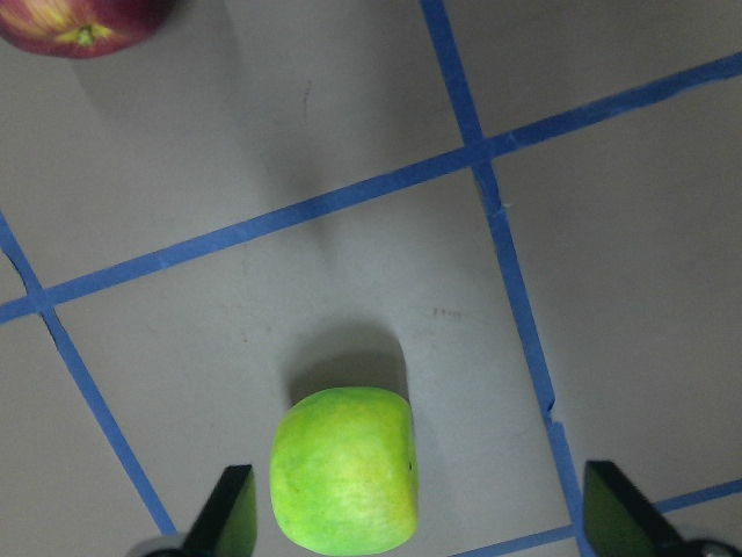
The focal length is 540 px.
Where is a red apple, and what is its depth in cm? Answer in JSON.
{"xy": [55, 28], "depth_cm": 19.0}
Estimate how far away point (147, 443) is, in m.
0.306
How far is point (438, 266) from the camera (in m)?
0.275
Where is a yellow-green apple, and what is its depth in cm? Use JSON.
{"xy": [343, 463], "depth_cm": 23.2}
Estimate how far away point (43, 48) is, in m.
0.201
